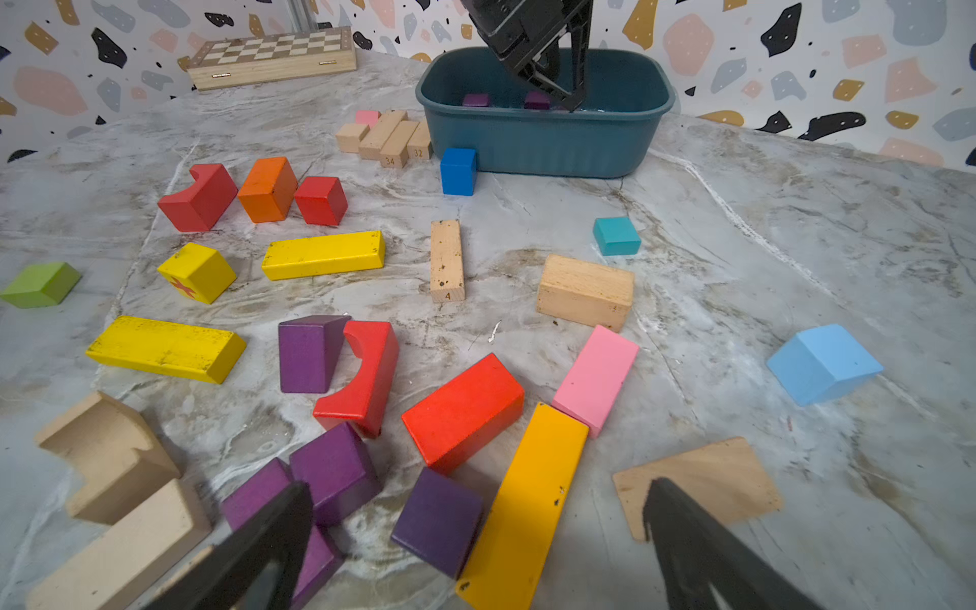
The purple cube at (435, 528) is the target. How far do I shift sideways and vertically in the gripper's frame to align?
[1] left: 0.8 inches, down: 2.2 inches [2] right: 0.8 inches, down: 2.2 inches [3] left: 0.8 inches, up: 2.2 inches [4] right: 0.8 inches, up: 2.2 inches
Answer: [1] left: 0.8 inches, down: 2.2 inches
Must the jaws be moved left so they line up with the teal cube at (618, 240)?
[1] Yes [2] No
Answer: [2] No
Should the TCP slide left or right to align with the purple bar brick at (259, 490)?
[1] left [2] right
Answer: [1] left
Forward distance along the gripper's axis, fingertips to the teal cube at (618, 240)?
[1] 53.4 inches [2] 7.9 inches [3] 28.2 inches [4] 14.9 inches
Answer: [2] 7.9 inches
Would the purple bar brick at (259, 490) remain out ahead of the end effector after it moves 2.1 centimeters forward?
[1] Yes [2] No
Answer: [1] Yes
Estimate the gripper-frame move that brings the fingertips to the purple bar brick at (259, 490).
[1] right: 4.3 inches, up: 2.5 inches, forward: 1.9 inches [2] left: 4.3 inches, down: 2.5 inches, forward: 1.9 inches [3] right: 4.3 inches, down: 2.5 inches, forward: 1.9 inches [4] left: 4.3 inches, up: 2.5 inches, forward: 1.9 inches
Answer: [2] left: 4.3 inches, down: 2.5 inches, forward: 1.9 inches
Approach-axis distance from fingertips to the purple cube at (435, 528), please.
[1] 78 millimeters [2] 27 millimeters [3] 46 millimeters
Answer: [2] 27 millimeters
